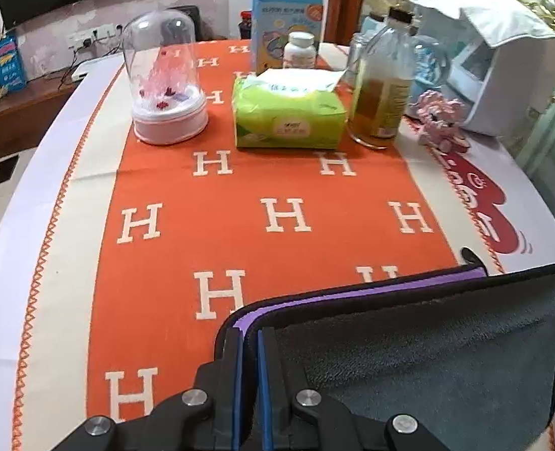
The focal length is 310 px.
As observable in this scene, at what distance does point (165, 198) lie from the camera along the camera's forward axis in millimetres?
327

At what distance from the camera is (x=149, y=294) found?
0.252 meters

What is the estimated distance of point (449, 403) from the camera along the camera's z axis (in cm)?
15.2

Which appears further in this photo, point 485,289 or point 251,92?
point 251,92

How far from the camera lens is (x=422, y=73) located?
0.464 metres

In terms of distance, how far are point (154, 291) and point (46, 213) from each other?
0.191 m

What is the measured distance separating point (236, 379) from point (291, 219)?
24.9cm

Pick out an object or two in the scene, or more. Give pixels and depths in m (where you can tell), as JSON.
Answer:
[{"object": "glass dome", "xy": [168, 79]}, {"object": "pink toy", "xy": [442, 117], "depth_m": 0.419}, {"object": "thin purple strip", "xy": [352, 294]}, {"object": "white appliance", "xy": [498, 54]}, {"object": "towel", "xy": [422, 367], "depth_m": 0.153}, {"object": "green tissue pack", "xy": [289, 112], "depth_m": 0.356}]

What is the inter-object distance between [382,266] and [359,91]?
232 millimetres

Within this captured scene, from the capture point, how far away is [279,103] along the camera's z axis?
35.6 cm

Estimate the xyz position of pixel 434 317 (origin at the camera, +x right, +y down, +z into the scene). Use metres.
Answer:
(0.094, 0.051, 0.160)

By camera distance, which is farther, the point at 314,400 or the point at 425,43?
the point at 425,43

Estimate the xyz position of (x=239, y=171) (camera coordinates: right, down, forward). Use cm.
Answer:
(-4.4, -6.5, 36.4)

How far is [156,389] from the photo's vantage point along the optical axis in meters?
0.201

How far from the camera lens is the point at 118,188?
1.089 feet

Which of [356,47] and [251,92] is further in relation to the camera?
[356,47]

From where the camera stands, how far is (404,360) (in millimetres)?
151

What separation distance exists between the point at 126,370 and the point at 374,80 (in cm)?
41.2
